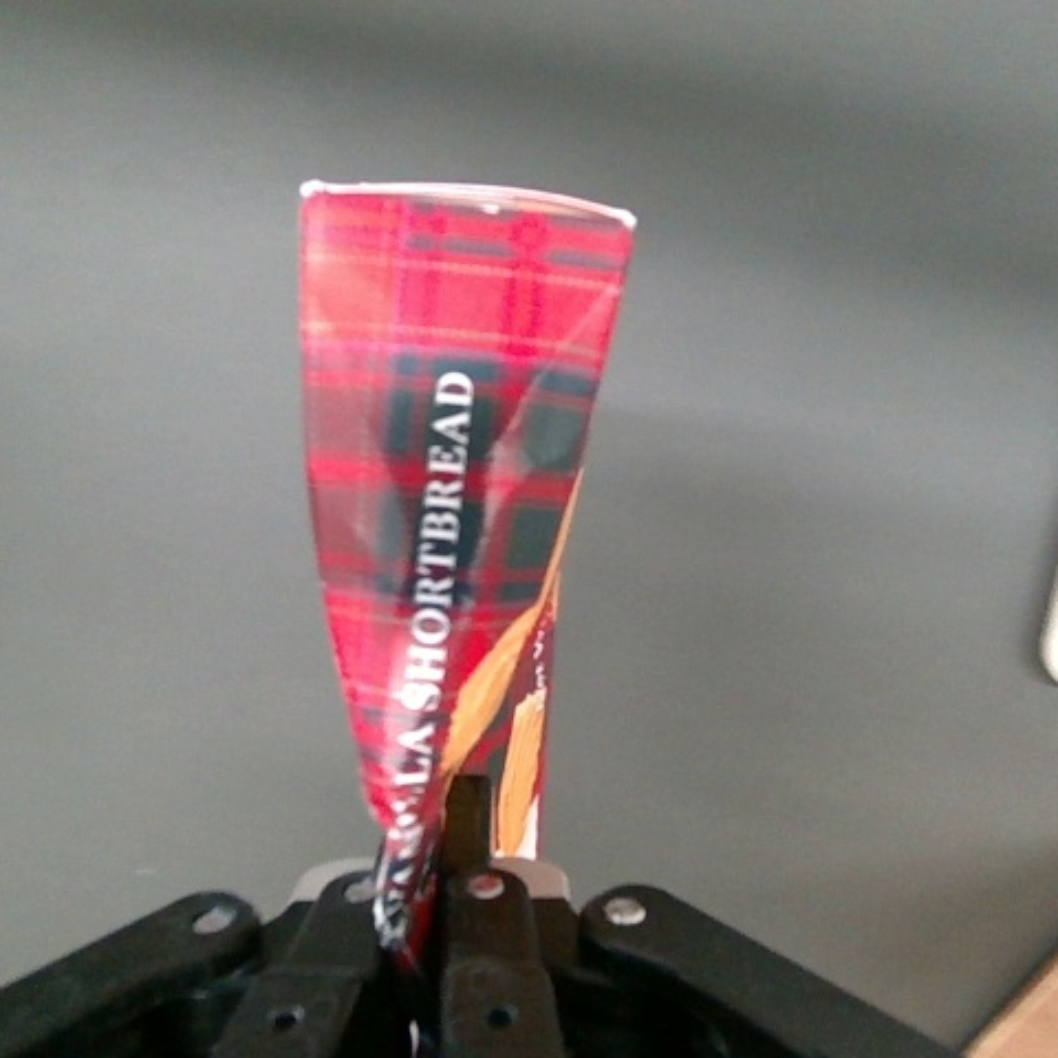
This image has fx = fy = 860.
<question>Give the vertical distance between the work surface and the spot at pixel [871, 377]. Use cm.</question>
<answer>~0.0 centimetres.</answer>
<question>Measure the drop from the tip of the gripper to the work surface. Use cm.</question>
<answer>~39.1 centimetres.</answer>
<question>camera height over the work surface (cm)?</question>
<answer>~53.5 centimetres.</answer>
